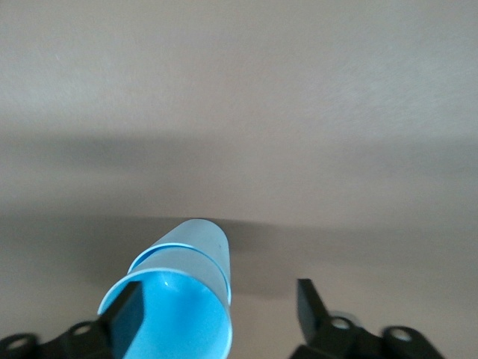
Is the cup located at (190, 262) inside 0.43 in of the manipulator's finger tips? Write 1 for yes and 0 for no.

0

